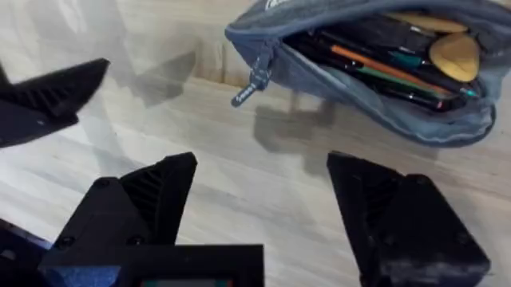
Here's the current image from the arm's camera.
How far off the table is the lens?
It's 31 cm up.
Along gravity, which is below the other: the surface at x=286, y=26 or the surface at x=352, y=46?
It's the surface at x=352, y=46.
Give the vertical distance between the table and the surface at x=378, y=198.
Its height is 21 cm.
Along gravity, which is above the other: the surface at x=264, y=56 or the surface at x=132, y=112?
It's the surface at x=264, y=56.
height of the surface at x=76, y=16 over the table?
Its height is 0 cm.
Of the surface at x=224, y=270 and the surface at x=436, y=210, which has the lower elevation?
The surface at x=436, y=210 is lower.
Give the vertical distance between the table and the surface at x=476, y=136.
It's 7 cm up.
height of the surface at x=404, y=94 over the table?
Its height is 3 cm.
